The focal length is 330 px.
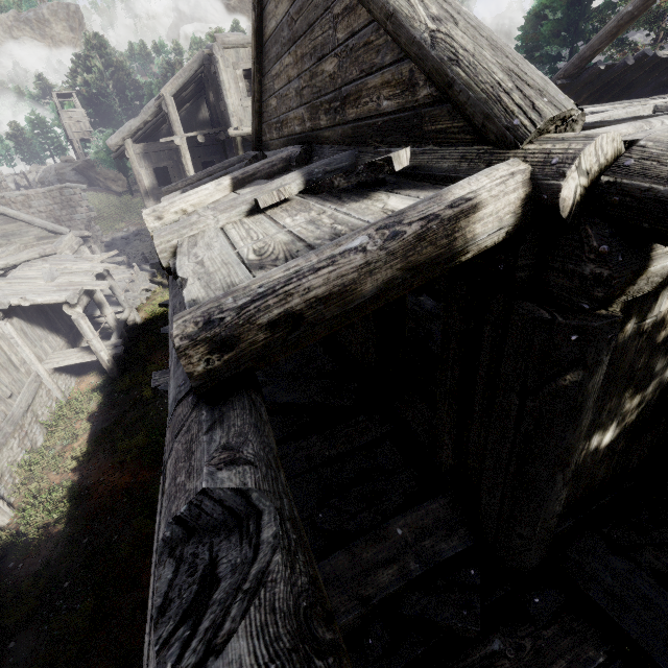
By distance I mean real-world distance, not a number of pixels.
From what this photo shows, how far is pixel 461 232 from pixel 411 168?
1.29 meters

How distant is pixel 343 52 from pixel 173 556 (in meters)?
4.43

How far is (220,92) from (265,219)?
14.5m

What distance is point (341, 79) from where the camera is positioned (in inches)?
146

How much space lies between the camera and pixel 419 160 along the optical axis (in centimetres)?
271

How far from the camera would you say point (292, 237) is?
7.95 feet

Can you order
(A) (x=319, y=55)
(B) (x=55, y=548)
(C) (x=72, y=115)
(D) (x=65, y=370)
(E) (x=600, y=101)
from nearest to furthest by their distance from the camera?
(A) (x=319, y=55) < (B) (x=55, y=548) < (E) (x=600, y=101) < (D) (x=65, y=370) < (C) (x=72, y=115)

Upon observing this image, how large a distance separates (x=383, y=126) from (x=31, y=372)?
14785mm

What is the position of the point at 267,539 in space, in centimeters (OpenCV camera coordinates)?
(-21, 64, 104)

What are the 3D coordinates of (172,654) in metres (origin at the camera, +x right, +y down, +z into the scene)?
(-0.40, 0.79, 0.83)

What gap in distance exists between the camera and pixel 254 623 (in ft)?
2.65

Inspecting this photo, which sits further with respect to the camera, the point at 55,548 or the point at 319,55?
the point at 55,548

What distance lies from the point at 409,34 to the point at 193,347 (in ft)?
9.09

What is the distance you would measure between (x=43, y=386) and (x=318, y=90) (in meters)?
14.2

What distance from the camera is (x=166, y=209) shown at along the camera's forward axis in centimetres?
471

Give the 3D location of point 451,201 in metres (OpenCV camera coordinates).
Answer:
(0.62, -0.69, 1.75)

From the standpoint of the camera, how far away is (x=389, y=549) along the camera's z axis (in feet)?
9.68

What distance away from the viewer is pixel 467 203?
5.80ft

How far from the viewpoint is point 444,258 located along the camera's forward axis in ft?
5.86

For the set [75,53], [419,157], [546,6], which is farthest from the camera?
[75,53]

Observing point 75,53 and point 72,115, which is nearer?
point 72,115

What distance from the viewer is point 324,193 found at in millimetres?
3217
